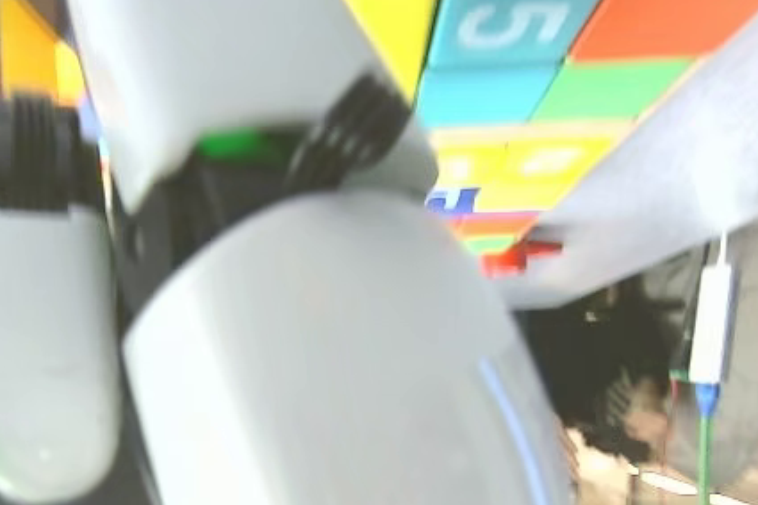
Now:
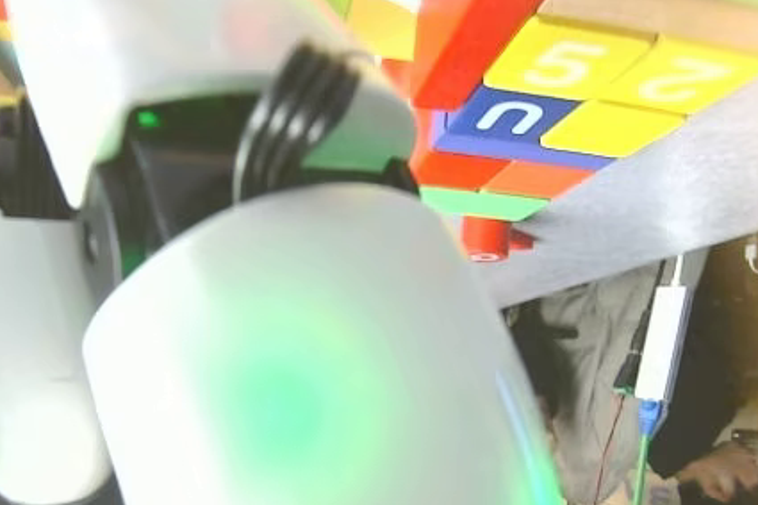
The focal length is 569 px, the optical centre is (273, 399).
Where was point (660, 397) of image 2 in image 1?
[716, 379]
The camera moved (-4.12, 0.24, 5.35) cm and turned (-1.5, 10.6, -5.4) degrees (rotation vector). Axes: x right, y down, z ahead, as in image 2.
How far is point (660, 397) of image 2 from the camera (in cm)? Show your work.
Same point in image 1: (716, 379)
Lens distortion: too large to triangulate
Depth ≈ 43.6 cm
